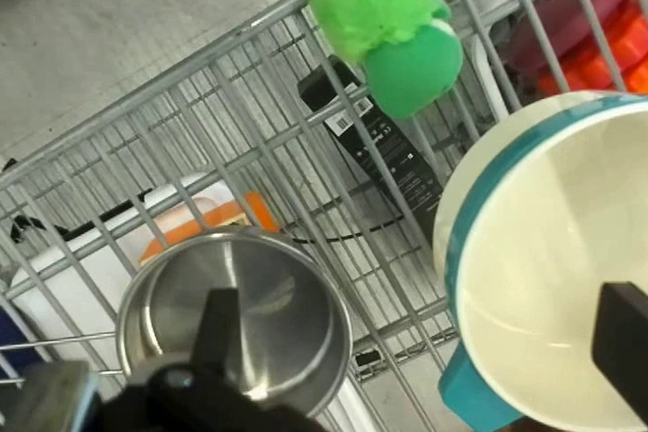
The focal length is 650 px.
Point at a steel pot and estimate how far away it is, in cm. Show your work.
Pixel: (290, 298)
Edges: (127, 287), (352, 338)
Span in pixels = sqrt((352 - 127)**2 + (338 - 287)**2) = 231 px
Actual span ~ 10.1 cm
Depth = focal length * actual span / span in pixels = 650 * 10.1 / 231 = 28.4 cm
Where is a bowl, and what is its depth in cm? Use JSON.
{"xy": [625, 204], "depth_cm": 28.6}
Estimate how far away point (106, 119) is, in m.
0.291
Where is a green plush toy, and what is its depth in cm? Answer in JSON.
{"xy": [388, 18], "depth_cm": 25.0}
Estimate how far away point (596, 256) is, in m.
0.296
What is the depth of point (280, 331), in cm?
30.3
